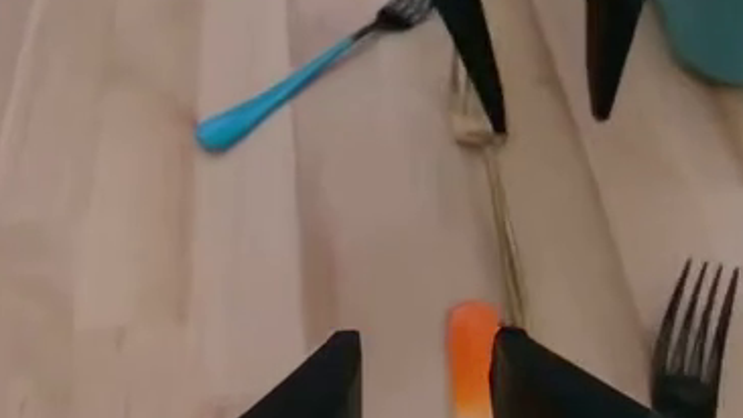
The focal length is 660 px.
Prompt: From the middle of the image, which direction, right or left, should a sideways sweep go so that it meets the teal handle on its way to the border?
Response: left

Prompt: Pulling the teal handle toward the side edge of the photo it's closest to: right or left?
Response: left

